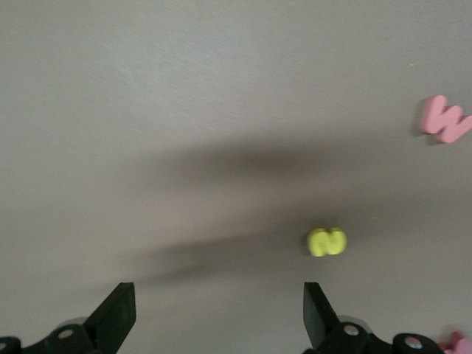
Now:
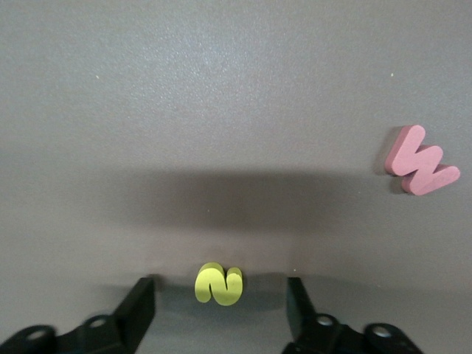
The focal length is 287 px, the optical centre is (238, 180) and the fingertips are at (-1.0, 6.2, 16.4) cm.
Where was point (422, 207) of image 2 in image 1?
[454, 149]
